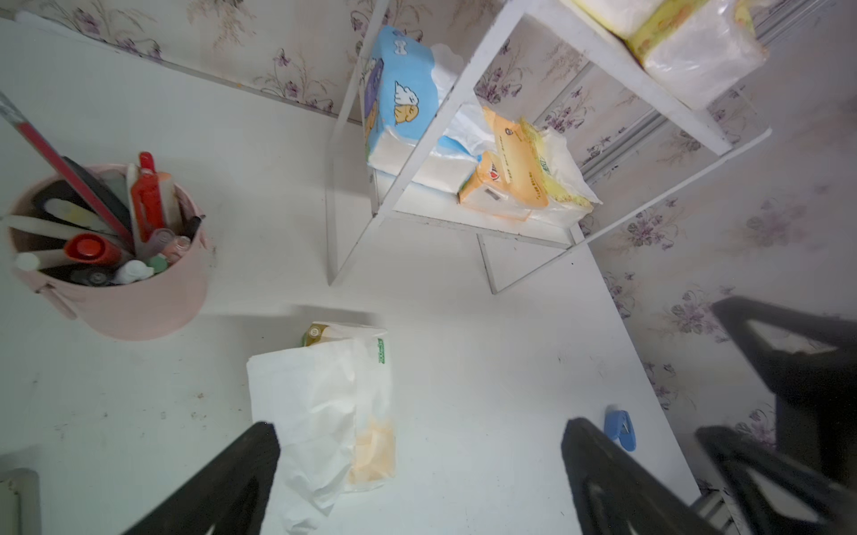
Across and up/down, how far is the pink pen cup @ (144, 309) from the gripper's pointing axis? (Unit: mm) Left by 209 millimetres; down by 42 millimetres
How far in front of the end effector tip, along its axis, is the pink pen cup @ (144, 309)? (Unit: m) 0.124 metres
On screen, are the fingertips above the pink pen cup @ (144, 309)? No
